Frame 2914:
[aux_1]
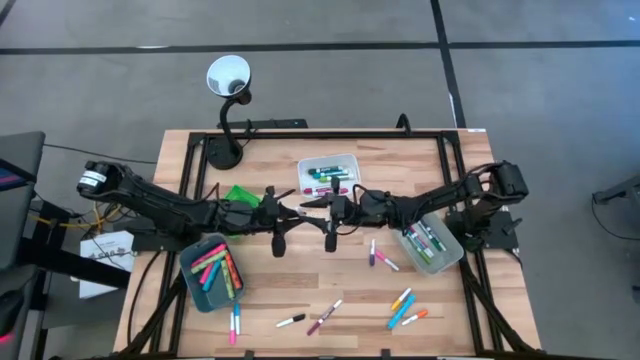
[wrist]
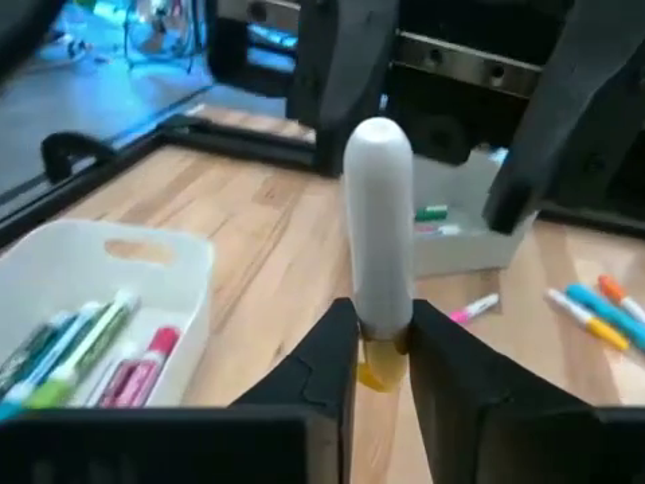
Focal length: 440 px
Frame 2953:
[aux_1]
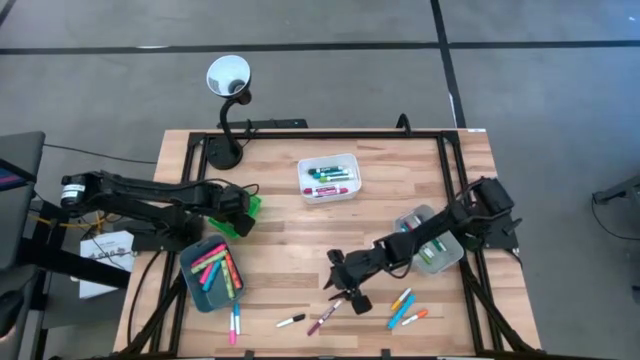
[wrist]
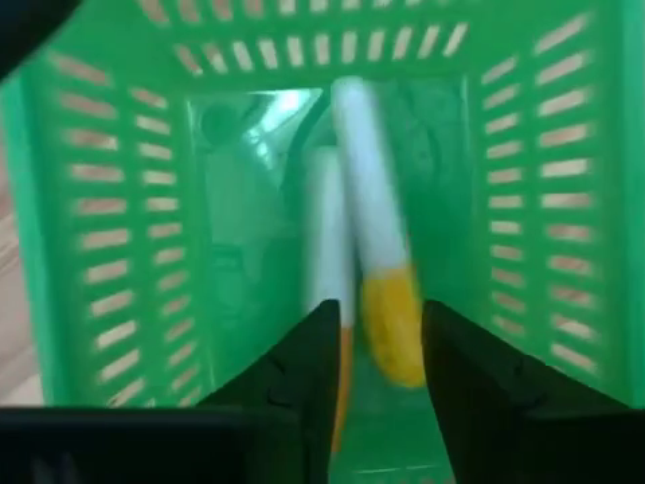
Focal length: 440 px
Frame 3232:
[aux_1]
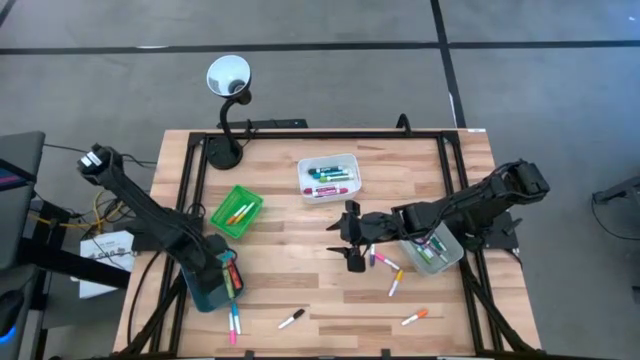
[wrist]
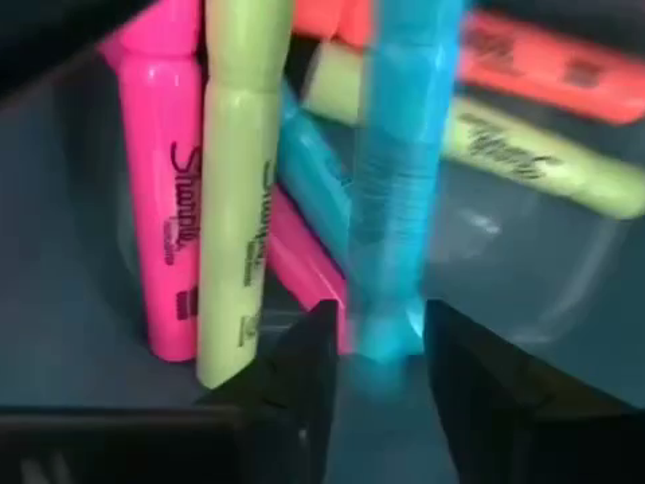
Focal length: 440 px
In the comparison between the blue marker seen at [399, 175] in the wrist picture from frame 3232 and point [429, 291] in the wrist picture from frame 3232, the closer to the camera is the blue marker seen at [399, 175] in the wrist picture from frame 3232.
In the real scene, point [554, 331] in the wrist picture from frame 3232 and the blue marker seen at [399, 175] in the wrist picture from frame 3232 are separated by 130 millimeters, point to point.
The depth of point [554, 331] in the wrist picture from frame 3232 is 178 millimeters.
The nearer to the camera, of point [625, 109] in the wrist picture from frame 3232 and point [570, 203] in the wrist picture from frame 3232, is point [625, 109] in the wrist picture from frame 3232.
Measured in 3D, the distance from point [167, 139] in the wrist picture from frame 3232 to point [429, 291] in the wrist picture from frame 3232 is 110 millimeters.
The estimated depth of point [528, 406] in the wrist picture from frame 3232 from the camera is 58 millimeters.
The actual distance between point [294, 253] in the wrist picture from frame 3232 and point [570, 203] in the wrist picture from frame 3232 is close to 104 millimeters.
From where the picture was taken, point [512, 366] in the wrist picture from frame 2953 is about 70 millimeters away.
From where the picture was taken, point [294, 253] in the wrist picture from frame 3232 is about 136 millimeters away.
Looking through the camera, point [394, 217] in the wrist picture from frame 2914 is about 81 millimeters away.
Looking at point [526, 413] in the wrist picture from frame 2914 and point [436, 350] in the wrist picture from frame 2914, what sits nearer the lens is point [526, 413] in the wrist picture from frame 2914.
